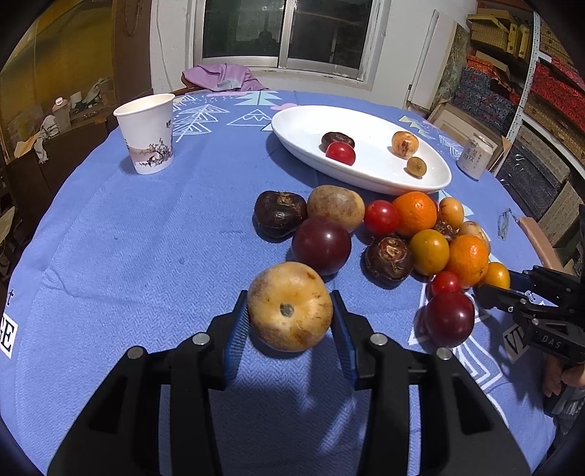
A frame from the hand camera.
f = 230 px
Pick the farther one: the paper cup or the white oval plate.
the white oval plate
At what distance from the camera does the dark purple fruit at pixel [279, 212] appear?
roughly 0.168 m
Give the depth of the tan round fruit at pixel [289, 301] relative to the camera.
roughly 0.099 m
